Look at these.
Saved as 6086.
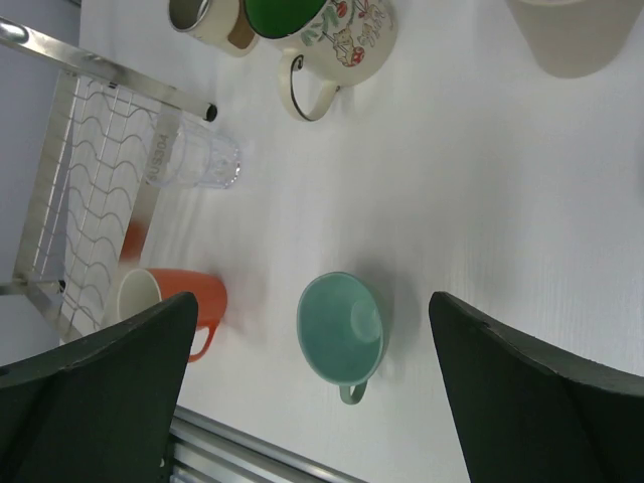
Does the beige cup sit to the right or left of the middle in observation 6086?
Left.
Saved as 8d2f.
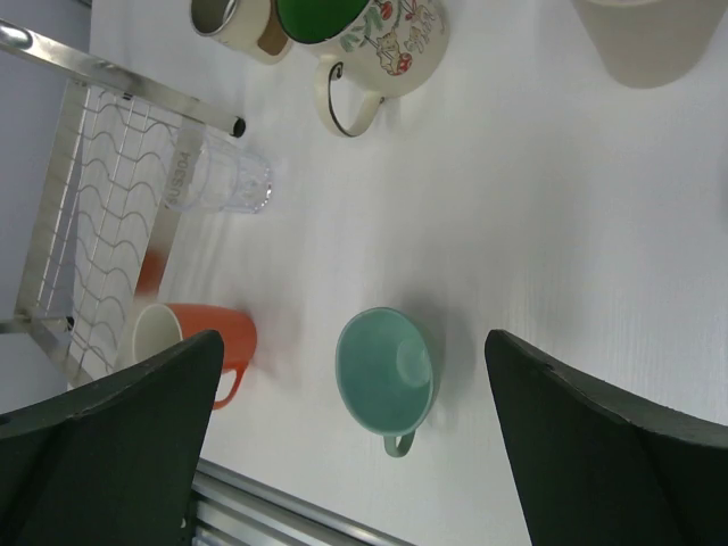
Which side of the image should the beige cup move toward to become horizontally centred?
Right.
